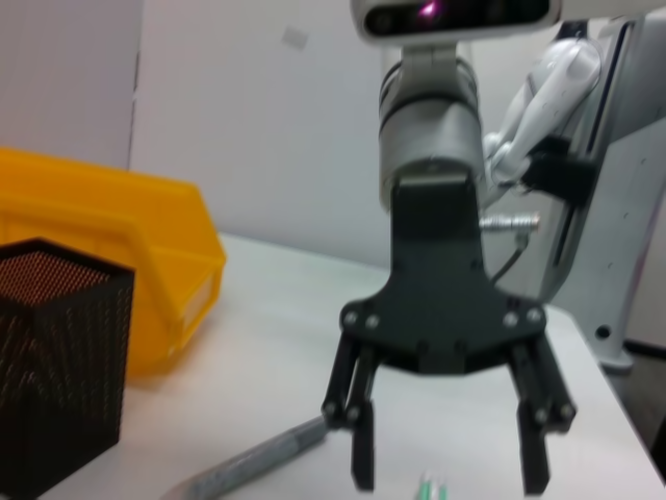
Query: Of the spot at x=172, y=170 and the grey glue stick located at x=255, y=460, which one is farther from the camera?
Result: The spot at x=172, y=170 lies farther out.
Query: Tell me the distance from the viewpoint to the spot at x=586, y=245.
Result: Around 190.1 centimetres.
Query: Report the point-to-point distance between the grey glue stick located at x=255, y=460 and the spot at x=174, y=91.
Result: approx 57.7 centimetres
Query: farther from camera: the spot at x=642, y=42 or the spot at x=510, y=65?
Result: My answer is the spot at x=510, y=65.
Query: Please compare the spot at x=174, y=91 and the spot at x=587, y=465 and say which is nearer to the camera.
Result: That would be the spot at x=587, y=465.
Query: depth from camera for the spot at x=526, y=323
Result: Roughly 26.1 centimetres from the viewpoint.
